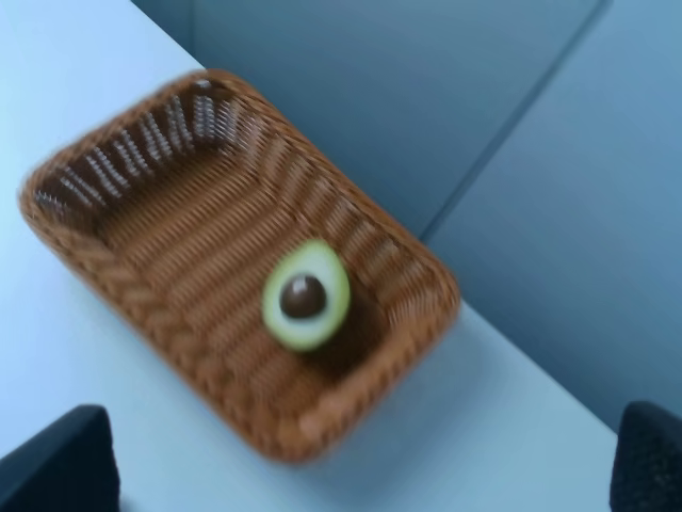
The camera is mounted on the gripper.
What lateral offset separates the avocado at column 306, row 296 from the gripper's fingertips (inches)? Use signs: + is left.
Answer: 1
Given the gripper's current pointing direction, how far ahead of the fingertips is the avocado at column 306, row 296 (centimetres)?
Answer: 31
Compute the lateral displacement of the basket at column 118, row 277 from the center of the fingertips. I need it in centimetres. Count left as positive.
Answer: 16
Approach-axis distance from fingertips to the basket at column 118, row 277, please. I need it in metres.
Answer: 0.31
